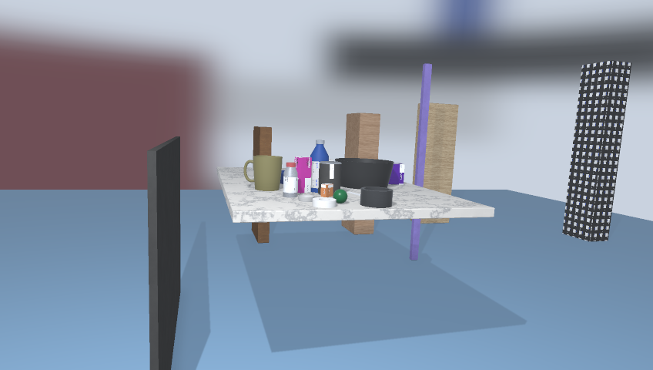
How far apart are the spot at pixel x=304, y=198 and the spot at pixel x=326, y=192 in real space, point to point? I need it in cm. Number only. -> 6.7
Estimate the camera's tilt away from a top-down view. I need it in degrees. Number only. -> 82
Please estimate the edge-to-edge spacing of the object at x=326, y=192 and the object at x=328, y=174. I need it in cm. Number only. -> 7.0
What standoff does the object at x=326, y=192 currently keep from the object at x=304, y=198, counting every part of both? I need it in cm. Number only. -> 1.6
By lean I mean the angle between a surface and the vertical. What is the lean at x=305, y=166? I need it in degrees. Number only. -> 0
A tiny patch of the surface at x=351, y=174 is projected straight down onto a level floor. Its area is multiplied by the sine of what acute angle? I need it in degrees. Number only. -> 11
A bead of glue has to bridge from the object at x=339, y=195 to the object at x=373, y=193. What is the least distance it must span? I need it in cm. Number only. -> 3.8
